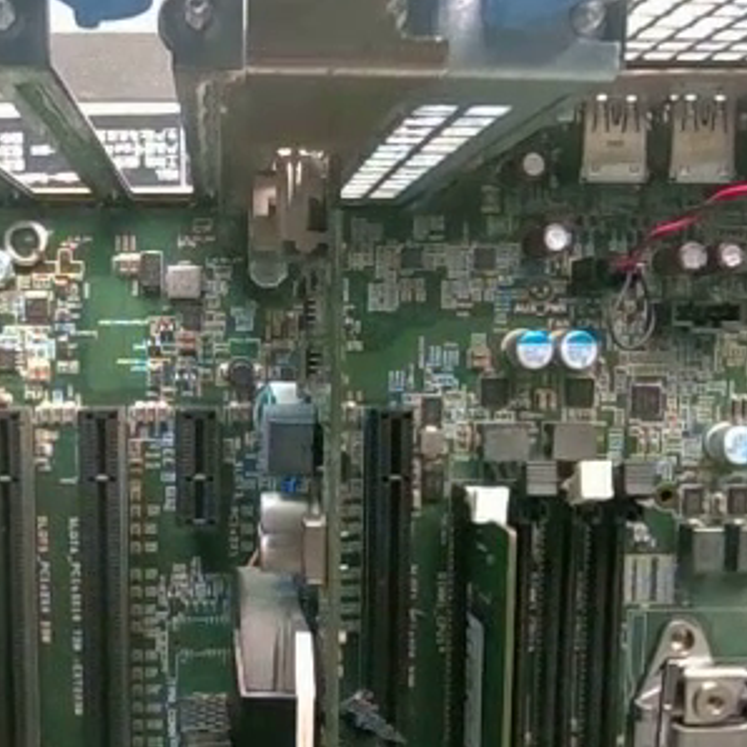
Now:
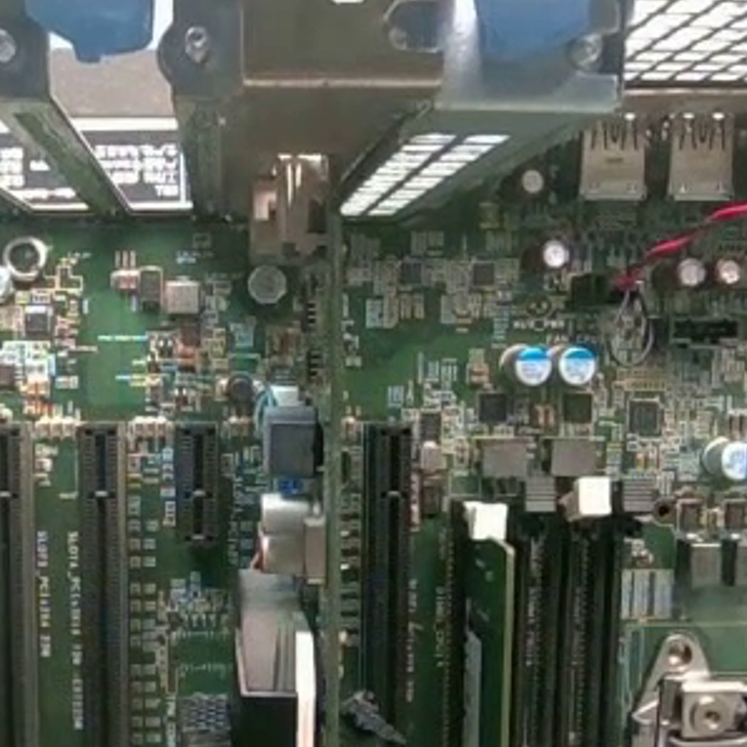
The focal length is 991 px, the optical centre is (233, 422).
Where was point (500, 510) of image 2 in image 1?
[501, 493]
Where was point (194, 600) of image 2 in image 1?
[195, 585]
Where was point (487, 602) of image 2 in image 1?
[489, 586]
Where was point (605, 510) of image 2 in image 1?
[607, 493]
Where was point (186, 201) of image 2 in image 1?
[187, 186]
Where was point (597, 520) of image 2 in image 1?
[599, 503]
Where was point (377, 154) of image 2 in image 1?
[378, 131]
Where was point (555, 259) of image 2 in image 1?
[556, 242]
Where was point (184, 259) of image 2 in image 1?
[185, 243]
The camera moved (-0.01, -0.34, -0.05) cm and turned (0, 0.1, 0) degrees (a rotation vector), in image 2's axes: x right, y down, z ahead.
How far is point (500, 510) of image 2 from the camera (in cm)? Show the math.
In image 1: (501, 493)
Lens distortion: small
Corrected for the turn = (501, 493) rotated by (0, -0.1, 0) degrees = (499, 493)
Disparity in y = 493 - 510 = -17 px
Pixels from centre = 493 - 422 = 71 px
Depth = (focal length × move down - pixels from centre × move ahead) / disparity = (991 × (-0.34) - 71 × (-0.05)) / (-17) = (-336.94 - (-3.55)) / (-17) = -333.39 / (-17) = 19.6 cm
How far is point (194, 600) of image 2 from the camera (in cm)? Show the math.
In image 1: (195, 585)
Lens distortion: small
Corrected for the turn = (195, 585) rotated by (0, -0.1, 0) degrees = (193, 585)
Disparity in y = 585 - 600 = -15 px
Pixels from centre = 585 - 422 = 163 px
Depth = (focal length × move down - pixels from centre × move ahead) / disparity = (991 × (-0.34) - 163 × (-0.05)) / (-15) = (-336.94 - (-8.15)) / (-15) = -328.79 / (-15) = 21.9 cm
